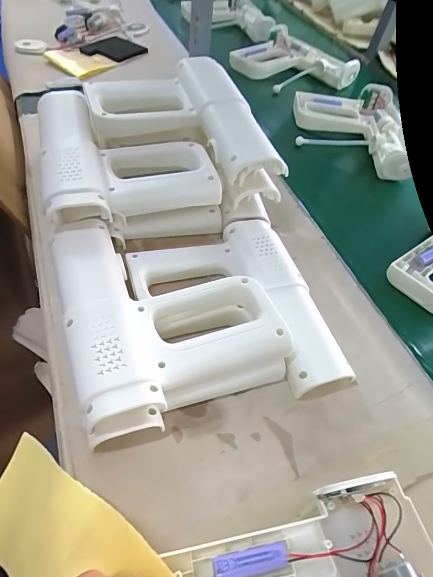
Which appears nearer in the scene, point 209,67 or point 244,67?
point 209,67

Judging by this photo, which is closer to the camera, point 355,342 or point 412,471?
point 412,471

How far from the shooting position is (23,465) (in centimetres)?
31.8

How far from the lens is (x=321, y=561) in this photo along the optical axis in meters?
0.248

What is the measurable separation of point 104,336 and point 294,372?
6.63 inches

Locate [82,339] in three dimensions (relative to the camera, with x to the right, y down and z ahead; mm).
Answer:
(-108, 41, 289)

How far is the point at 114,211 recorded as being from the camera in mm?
377

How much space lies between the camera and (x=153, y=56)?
0.720 meters

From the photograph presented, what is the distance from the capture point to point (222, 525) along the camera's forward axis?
271 mm

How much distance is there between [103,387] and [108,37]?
2.574 feet

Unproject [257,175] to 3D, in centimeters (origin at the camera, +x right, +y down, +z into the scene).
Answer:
(4.6, -12.9, 40.7)

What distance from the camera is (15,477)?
31.8 centimetres

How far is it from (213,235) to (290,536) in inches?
12.34

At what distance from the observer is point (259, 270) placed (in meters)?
0.384

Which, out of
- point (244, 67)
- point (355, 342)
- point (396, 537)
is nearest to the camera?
point (396, 537)

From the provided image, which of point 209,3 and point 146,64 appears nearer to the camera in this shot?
point 209,3

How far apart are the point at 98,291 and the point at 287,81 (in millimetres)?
615

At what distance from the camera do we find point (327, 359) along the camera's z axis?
1.085 feet

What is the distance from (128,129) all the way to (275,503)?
0.402 m

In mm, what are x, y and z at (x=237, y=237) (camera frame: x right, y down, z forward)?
(24, -58, 410)

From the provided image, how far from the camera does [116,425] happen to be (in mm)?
286

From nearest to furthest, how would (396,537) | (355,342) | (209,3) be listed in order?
(396,537) < (355,342) < (209,3)

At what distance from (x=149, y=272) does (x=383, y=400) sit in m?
0.263
